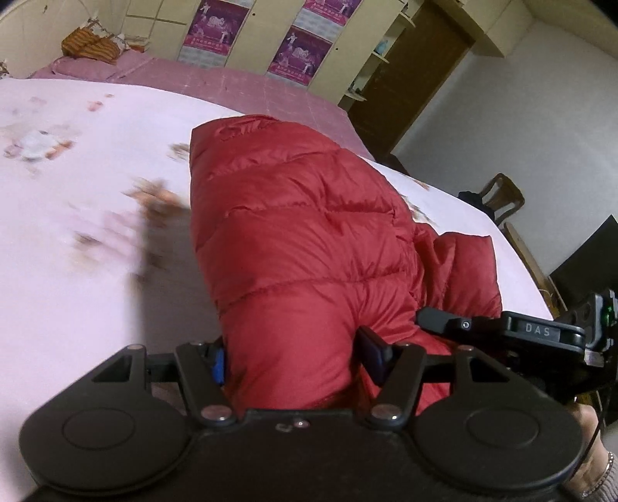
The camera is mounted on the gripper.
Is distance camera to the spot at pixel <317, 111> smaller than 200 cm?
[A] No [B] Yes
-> B
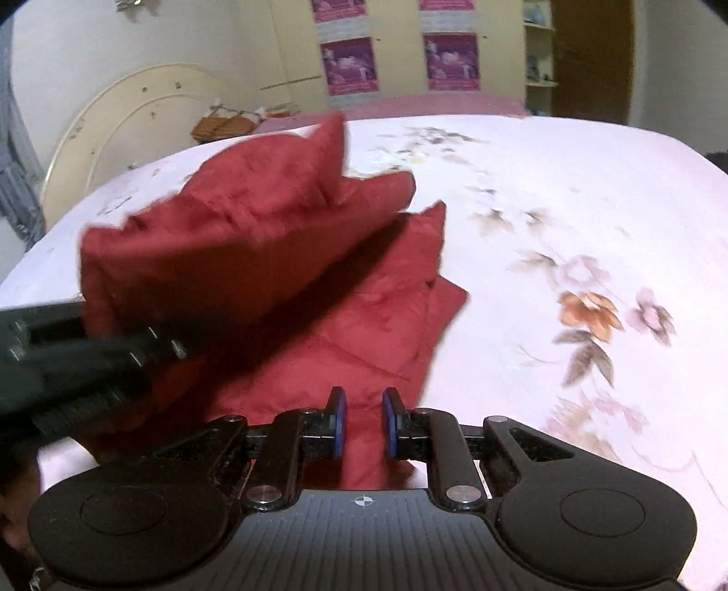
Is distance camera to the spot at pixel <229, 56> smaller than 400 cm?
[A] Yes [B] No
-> A
